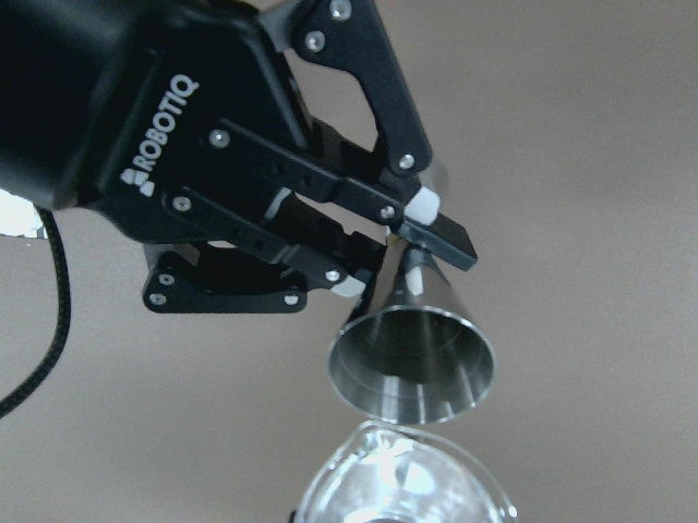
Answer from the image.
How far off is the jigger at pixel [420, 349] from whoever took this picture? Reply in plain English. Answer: Looks like 16.9 cm.
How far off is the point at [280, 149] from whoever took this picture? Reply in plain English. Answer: Looks like 14.5 cm.
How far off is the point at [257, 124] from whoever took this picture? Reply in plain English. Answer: Looks like 14.3 cm.
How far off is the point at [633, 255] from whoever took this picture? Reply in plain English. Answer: Looks like 34.9 cm.
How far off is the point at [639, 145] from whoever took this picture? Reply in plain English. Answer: Looks like 33.1 cm.
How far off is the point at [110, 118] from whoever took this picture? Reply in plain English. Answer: Looks like 13.3 cm.
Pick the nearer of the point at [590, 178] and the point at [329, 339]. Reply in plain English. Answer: That would be the point at [590, 178].
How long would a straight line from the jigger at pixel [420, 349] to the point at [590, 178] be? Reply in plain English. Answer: About 23.8 cm.
